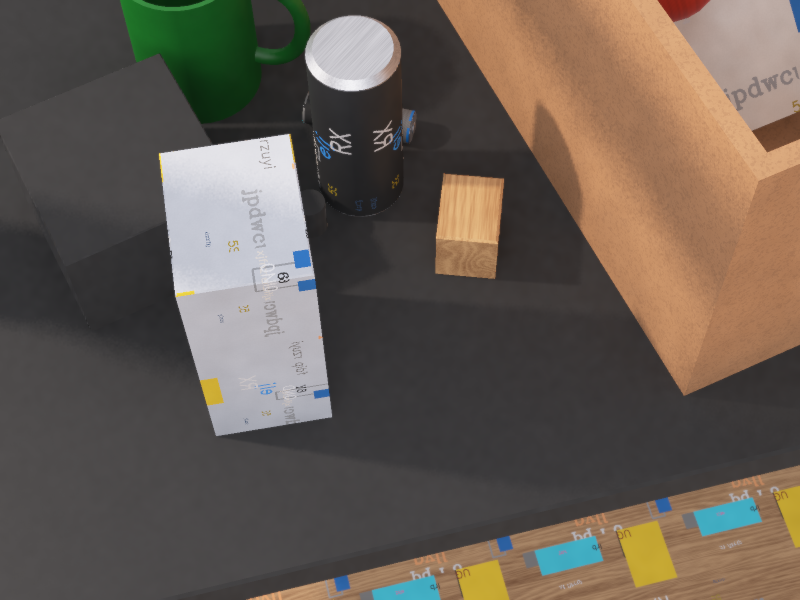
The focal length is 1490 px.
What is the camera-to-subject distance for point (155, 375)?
87.0cm

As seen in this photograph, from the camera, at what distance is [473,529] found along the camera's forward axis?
0.825 m

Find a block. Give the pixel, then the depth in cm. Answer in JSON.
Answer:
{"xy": [469, 226], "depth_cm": 86.8}

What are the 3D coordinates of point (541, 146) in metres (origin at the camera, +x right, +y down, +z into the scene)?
(0.088, -0.095, 0.924)

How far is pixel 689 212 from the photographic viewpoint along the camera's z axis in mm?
752

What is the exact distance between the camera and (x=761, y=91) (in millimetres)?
887

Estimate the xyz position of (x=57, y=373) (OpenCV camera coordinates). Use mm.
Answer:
(-201, 43, 872)

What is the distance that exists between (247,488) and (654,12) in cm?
34.2

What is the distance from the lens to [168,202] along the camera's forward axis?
73.6 cm

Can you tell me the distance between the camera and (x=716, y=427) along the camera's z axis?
2.785 ft

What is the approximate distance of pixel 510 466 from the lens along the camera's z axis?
0.839 metres

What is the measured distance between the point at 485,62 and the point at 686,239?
0.248m

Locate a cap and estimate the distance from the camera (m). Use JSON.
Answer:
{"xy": [314, 212], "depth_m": 0.894}

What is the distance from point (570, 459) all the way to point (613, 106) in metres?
0.200

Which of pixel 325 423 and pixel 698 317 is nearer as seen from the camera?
pixel 698 317

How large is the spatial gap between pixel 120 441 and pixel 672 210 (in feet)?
1.102

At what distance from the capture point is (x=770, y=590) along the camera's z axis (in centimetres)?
147.3

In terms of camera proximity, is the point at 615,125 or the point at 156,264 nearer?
the point at 615,125

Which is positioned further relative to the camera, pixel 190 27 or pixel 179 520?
pixel 190 27
